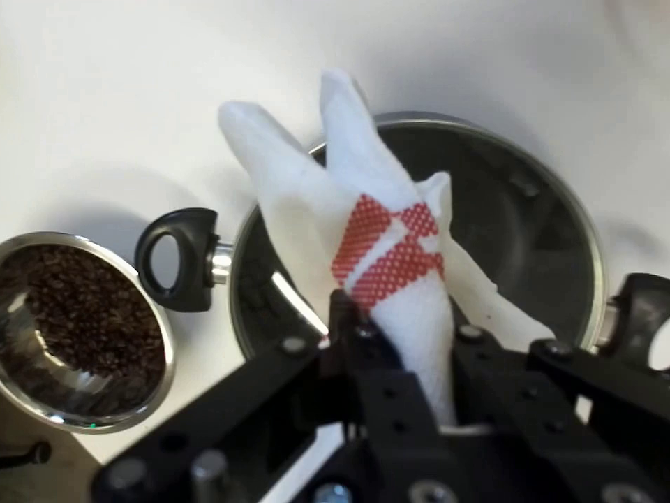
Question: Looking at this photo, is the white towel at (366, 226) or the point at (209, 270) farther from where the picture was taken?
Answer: point at (209, 270)

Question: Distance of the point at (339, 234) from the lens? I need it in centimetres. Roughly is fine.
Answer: 16

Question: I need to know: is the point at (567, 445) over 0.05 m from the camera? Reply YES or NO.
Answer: YES

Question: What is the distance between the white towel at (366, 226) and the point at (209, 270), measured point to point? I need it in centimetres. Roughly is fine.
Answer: 24

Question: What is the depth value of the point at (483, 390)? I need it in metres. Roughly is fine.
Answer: 0.11

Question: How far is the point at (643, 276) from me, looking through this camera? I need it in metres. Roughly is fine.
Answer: 0.41

